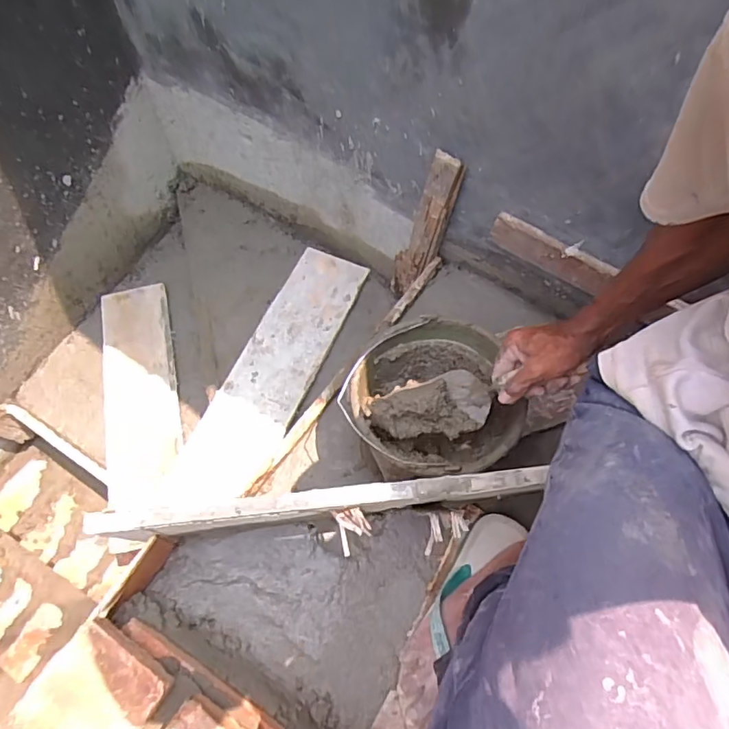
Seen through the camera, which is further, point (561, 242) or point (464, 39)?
point (561, 242)

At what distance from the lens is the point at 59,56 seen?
101.0 centimetres

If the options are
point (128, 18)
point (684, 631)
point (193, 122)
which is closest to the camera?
point (684, 631)

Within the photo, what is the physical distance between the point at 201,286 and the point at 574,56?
943mm

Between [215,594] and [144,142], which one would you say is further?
[144,142]

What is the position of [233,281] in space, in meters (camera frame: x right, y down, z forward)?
(-0.322, -0.203, 1.272)

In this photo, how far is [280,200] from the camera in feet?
4.006

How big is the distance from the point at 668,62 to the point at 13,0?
104.6cm

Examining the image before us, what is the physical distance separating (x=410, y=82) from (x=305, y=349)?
577mm

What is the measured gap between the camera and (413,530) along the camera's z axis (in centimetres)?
65.6

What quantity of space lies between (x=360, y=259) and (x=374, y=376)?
474mm

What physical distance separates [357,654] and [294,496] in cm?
23.2

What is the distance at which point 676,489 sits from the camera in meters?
0.310

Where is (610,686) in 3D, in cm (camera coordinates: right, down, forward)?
(10.2, 13.4, 21.6)

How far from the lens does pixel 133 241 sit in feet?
4.540

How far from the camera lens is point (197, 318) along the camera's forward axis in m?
1.236

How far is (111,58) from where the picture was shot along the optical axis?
1.106 metres

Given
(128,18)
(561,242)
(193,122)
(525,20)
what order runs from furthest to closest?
(193,122), (128,18), (561,242), (525,20)

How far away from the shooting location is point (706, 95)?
0.280m

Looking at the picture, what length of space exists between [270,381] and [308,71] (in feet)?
1.931

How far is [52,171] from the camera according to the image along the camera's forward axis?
1.088 metres

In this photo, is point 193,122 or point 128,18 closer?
point 128,18

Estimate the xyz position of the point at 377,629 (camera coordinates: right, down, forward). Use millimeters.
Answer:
(16, 312, 613)
